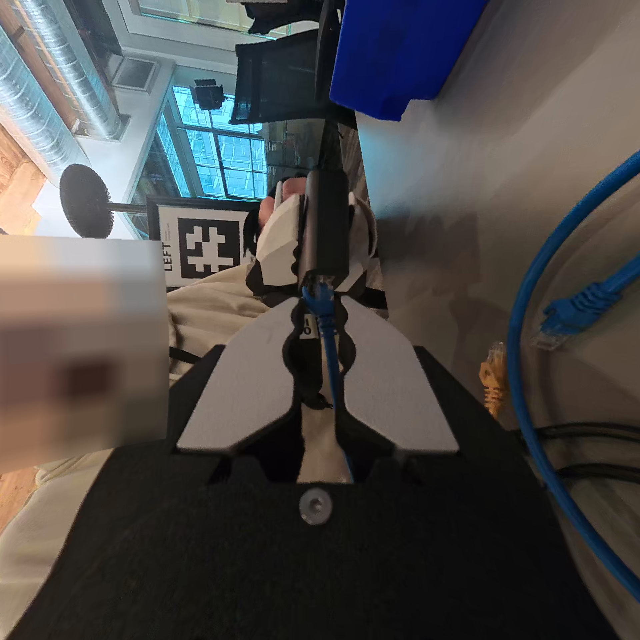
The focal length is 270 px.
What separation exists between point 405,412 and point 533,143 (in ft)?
0.594

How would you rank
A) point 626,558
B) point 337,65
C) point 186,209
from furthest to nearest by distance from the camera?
point 186,209 → point 337,65 → point 626,558

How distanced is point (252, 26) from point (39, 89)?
2008mm

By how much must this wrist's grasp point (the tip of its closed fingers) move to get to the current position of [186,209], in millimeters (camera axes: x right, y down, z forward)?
(-336, -268, 532)

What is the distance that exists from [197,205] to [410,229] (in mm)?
587

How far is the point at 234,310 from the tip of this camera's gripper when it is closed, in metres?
0.379

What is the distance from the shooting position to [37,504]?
1.005ft

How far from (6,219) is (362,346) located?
4.038 metres

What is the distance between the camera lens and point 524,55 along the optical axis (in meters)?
0.162

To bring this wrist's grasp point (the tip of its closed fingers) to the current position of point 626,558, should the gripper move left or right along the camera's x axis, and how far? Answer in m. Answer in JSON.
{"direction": "right", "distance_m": 0.125}

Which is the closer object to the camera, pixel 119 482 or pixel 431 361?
pixel 119 482

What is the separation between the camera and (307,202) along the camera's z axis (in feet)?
0.436

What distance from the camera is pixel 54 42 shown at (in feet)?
7.702

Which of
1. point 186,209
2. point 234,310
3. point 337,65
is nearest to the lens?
point 337,65

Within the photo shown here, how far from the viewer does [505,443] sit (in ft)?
0.210

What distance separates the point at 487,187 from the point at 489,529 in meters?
0.211

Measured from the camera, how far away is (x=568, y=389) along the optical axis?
0.132 meters

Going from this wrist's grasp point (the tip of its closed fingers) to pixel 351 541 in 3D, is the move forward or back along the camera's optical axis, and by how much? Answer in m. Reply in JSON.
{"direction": "back", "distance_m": 0.098}

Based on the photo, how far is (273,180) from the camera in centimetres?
474.8

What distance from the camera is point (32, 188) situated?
2.800m

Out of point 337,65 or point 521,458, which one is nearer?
point 521,458

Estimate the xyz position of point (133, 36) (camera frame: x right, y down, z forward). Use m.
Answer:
(-2.627, -3.987, 3.776)

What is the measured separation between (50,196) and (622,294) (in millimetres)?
4241

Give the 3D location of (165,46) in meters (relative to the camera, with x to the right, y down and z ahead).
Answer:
(-2.213, -3.931, 3.855)

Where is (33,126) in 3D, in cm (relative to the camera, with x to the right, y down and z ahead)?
(-241.5, -163.6, 226.6)

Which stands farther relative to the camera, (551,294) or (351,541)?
(551,294)

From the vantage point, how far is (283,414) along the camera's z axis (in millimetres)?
70
